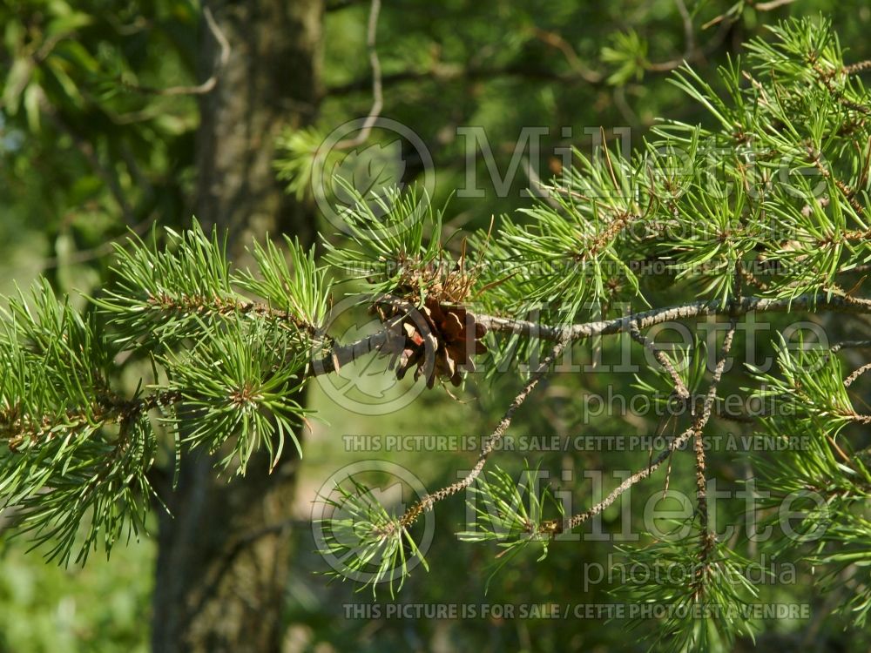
The twig at [698, 455] — how wide is it in reality, in centimeters? Tell me briefly.
Just about 0.3 centimetres.
Is the pine cone at [438, 343] small enough across to fit a 9 centimetres opening? True or false?
True
I'd like to know the width of the jack pine branch at [489, 442]. (in centimeters) Tell me briefly.
roughly 0.4 centimetres
Straight-line distance, the jack pine branch at [489, 442] to the twig at [698, 455], in centimeters? Tell me briefly.
Roughly 8.6 centimetres.
What does the twig at [698, 455] measure lengthwise, in centimeters? Tell me briefly.
Best guess, 11.3 centimetres.
What would a ruler say the jack pine branch at [489, 442] is, lengthwise, in centimeters? Tell me briefly.
Best guess, 10.1 centimetres.
Looking at this photo, what's the depth of the pine cone at [438, 343], in centimeters? Tell me briefly.
Estimated at 53.3 centimetres.
